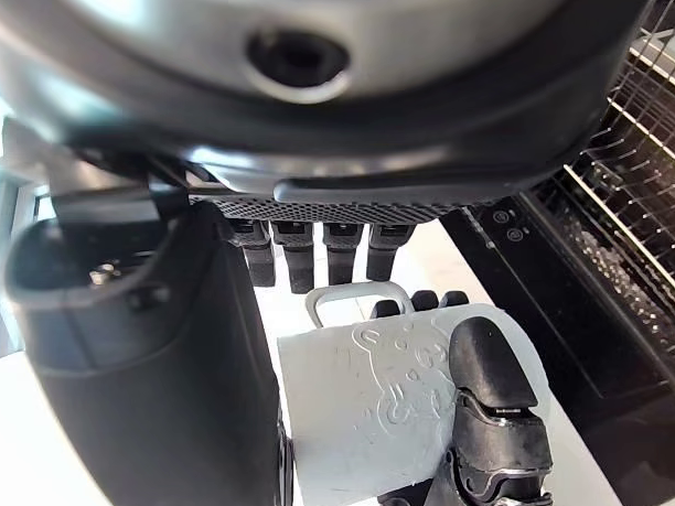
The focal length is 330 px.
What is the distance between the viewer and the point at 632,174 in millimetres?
369

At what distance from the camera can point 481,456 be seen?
0.121 m

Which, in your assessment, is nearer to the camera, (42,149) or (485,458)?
(42,149)

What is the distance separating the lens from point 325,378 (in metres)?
0.134

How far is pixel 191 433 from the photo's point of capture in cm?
6.1

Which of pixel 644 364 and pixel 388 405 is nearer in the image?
pixel 388 405

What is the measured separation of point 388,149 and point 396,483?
13.0 cm

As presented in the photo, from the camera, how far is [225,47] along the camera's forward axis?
42mm

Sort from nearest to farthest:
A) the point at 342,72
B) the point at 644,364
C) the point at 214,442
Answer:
the point at 342,72 → the point at 214,442 → the point at 644,364

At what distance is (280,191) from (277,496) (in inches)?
3.47

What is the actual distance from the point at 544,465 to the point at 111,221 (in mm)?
147

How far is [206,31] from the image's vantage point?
4.0 cm

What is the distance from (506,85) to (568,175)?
1.362ft

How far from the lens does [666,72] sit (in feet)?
1.272

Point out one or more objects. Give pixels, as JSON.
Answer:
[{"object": "mug", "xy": [361, 409]}]

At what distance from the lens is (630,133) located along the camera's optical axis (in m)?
0.385

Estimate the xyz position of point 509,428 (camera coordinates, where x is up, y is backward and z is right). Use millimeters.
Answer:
(-64, -120, 62)

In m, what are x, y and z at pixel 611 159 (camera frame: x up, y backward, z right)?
(0.106, -0.382, 0.309)
